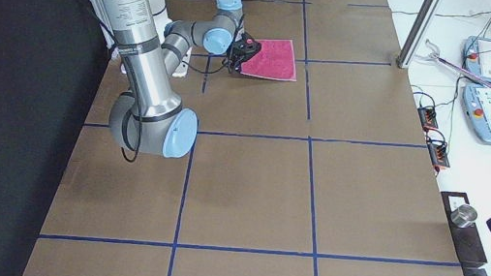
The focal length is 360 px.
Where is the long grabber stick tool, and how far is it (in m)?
(437, 54), 1.626 m
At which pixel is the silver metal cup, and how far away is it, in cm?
(465, 215), 108.6 cm
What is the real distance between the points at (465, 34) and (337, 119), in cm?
95.6
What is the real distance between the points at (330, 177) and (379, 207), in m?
0.169
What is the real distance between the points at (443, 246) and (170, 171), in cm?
84.0
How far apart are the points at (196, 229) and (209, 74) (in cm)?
64.1
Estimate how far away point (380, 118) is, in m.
1.286
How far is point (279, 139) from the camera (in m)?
1.230
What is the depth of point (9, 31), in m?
0.946
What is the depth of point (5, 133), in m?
0.979
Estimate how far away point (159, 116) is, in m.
0.781
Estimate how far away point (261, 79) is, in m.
1.400
